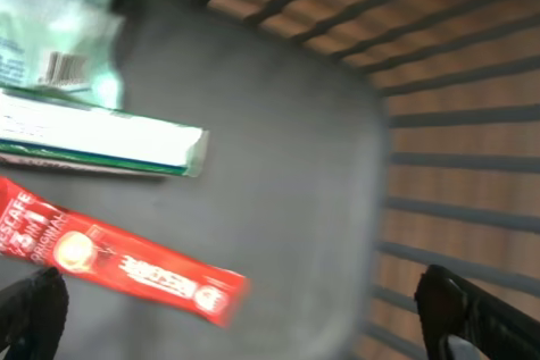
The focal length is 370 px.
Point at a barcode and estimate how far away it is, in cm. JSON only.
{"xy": [65, 74], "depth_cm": 16.2}
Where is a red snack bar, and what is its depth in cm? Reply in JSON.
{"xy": [7, 222], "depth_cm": 17.6}
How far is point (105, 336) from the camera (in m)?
0.201
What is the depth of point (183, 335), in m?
0.224
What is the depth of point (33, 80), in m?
0.156
